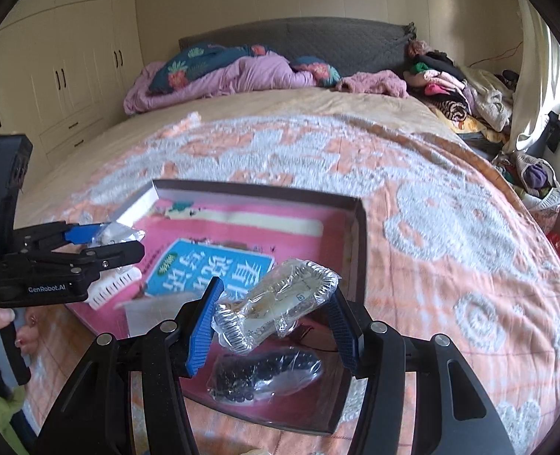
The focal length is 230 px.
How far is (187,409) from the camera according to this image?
0.118 m

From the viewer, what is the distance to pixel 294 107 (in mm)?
762

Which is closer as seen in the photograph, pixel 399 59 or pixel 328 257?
pixel 328 257

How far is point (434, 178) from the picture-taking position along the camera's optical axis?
0.343 m

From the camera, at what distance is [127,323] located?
0.153m

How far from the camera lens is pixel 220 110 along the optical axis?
33.08 inches

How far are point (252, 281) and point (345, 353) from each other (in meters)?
0.141

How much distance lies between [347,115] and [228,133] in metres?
0.333

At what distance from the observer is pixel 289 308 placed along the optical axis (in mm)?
101

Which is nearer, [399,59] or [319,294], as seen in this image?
[319,294]

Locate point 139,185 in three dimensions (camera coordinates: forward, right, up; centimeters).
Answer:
(36.9, -26.6, 7.9)

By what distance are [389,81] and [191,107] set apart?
1.100m

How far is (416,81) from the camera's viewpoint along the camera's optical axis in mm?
1075

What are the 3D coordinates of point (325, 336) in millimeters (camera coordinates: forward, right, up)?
(156, 34, -82)

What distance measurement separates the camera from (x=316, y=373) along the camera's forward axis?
11.6 centimetres

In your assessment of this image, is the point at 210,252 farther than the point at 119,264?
Yes

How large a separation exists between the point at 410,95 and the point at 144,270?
169.8 cm

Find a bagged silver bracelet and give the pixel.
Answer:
[275, 303]
